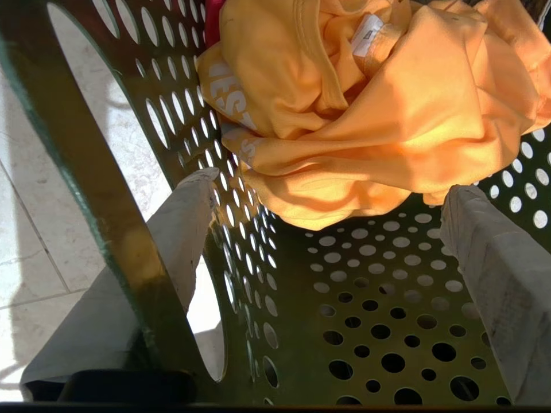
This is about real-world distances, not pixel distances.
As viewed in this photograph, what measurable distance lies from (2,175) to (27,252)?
101 mm

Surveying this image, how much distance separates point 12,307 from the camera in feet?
1.68

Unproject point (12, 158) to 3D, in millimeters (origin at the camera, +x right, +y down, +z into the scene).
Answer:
(-304, -56, 446)

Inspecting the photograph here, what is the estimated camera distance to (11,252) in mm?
484

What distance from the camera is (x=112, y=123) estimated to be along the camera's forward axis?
0.45 metres

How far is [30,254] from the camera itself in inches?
19.18

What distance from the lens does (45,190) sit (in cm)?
46.1

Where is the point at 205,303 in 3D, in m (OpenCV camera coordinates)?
(-0.097, 0.134, 0.516)

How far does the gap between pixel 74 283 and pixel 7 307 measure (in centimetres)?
9.8

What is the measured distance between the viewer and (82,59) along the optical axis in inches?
16.54

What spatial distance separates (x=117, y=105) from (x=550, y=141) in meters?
0.42

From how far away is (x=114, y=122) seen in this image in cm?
44.6

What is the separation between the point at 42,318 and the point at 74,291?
6.6cm

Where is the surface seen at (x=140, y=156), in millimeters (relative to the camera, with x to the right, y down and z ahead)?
(-163, -60, 461)

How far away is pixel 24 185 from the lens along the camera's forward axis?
457 millimetres

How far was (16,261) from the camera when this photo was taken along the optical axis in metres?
0.49
